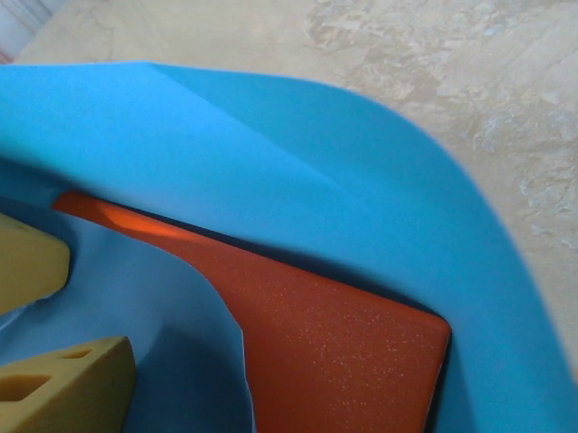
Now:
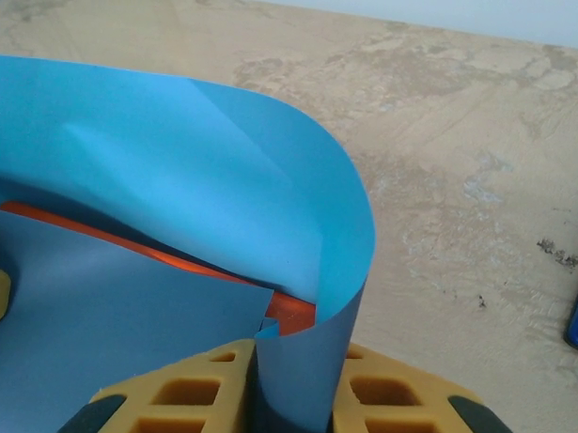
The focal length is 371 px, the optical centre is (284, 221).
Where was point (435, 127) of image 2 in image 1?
[563, 44]
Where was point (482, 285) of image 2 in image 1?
out of view
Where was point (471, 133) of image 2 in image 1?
out of view
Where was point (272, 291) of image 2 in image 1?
moved
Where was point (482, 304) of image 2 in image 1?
out of view
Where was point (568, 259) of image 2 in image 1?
out of view
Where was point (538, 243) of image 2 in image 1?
out of view
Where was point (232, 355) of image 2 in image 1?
on the gripper
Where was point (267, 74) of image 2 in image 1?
[344, 13]
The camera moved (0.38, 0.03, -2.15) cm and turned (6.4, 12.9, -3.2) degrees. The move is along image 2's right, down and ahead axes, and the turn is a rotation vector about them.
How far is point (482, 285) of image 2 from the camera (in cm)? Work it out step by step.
Match in image 1: out of view, so can't triangulate
Estimated depth ≈ 26.3 cm
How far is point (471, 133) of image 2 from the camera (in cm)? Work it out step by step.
Match in image 1: out of view, so can't triangulate
Estimated depth ≈ 34.1 cm
